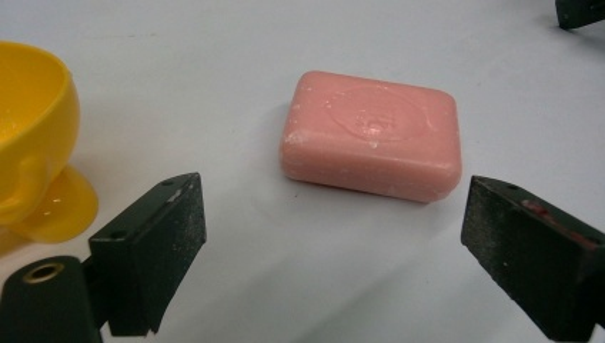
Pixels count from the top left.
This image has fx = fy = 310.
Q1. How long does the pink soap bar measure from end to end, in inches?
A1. 2.9 inches

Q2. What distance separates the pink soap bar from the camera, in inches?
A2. 5.0 inches

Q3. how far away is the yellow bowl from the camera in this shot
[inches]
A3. 4.6 inches

